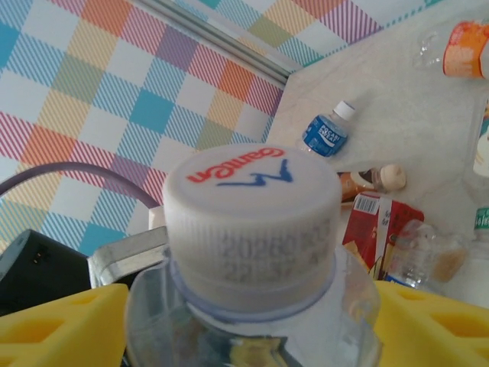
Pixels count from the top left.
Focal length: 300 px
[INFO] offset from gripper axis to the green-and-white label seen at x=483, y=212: right 20.6 cm; down 6.1 cm
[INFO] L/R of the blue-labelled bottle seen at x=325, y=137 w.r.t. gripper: right
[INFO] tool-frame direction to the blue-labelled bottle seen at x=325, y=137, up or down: down
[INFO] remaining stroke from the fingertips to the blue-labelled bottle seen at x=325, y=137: 40.9 cm
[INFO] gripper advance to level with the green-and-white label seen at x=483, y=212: 15.2 cm
